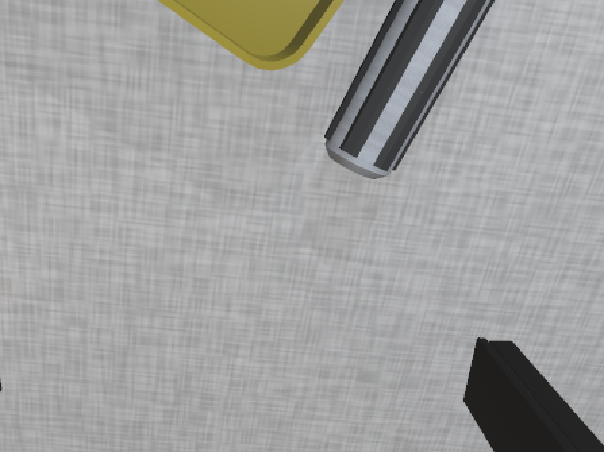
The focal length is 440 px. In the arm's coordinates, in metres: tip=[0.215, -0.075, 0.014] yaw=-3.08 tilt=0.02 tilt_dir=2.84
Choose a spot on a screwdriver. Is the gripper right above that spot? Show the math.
Screwdriver: at (427, 30)
Spot straight below the gripper: (232, 215)
Offset right in the picture ≈ 0.054 m
Offset up in the picture ≈ 0.070 m
Picture right, in the arm's axes = (cos(yaw), sin(yaw)) = (cos(-3.08), sin(-3.08)) = (-0.998, -0.062)
Picture up, in the arm's axes = (-sin(yaw), cos(yaw)) = (0.062, -0.998)
Move = offset right * picture right + offset up * picture up = 0.054 * (-0.998, -0.062) + 0.070 * (0.062, -0.998) = (-0.050, -0.073) m
New position = tip + move = (0.215, -0.075) + (-0.050, -0.073) = (0.165, -0.148) m
Length of the move = sqrt((-0.050)^2 + (-0.073)^2) = 0.088 m
Lined up (within 0.02 m)? 0.088 >= 0.02, so no
